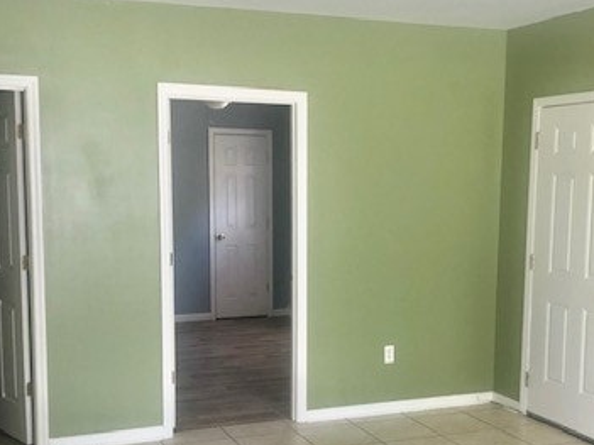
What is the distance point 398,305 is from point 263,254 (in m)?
3.86

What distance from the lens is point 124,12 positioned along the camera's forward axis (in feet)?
14.9

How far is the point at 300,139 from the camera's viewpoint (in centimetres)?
493

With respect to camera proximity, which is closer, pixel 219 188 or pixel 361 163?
pixel 361 163

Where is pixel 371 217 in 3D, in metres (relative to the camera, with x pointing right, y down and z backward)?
(0.46, -0.03, -5.11)

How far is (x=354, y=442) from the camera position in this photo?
15.1 feet

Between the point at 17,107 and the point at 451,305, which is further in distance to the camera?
the point at 451,305

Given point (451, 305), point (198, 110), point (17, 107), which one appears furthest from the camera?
point (198, 110)

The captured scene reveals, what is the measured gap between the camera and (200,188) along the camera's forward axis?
8.65 m

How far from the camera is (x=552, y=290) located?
4887 mm

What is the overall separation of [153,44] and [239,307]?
15.1ft

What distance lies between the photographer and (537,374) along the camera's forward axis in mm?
5018

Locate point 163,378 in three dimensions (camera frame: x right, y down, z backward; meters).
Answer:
(-0.76, 0.89, -4.70)

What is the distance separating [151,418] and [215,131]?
4.49m

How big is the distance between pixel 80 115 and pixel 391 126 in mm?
1844

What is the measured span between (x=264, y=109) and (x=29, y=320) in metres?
4.90

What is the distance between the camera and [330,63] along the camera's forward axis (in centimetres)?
498

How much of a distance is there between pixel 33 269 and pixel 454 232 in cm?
258

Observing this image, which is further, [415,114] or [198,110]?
[198,110]

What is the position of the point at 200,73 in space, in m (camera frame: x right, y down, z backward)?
(-0.53, -0.82, -4.70)

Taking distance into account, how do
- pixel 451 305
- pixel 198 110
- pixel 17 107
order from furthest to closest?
pixel 198 110, pixel 451 305, pixel 17 107

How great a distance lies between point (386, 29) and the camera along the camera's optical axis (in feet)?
16.7

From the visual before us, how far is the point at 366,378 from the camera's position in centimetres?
514
